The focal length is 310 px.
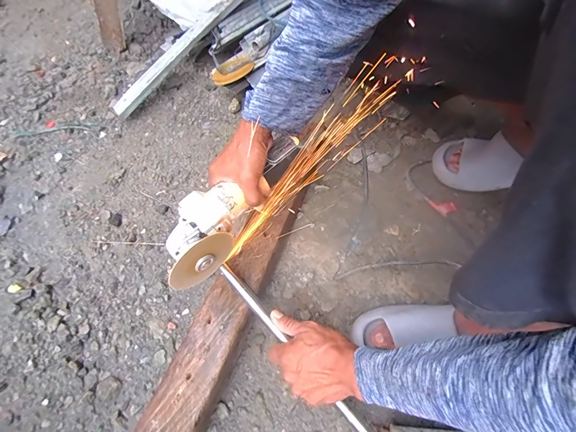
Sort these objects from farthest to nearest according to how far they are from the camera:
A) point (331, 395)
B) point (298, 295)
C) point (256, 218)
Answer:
point (298, 295)
point (256, 218)
point (331, 395)

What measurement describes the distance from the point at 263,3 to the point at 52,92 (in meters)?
0.669

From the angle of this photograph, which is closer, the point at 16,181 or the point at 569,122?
the point at 569,122

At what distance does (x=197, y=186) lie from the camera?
0.693 m

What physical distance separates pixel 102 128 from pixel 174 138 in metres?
0.209

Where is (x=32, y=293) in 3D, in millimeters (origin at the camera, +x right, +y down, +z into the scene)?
(-481, 146, 578)

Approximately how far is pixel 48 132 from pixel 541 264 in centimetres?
104.8

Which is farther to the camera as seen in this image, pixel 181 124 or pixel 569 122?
pixel 181 124

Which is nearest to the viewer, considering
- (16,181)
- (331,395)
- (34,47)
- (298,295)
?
(331,395)

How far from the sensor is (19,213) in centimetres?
68.8

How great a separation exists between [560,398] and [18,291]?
78.8cm

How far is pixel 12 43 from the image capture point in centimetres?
105.2

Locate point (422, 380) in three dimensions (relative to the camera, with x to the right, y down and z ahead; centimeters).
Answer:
(12.9, 15.9, 29.6)

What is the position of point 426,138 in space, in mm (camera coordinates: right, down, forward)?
(307, -172, 683)

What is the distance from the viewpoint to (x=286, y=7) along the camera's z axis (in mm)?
887

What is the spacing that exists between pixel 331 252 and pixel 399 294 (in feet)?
0.440

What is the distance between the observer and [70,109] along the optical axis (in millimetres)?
868

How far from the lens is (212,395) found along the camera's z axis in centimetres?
41.2

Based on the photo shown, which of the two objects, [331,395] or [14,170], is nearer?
[331,395]

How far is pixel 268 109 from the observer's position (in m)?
0.418

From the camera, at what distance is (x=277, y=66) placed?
0.400 meters

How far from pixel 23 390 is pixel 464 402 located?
61.9 cm

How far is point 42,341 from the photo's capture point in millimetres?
526
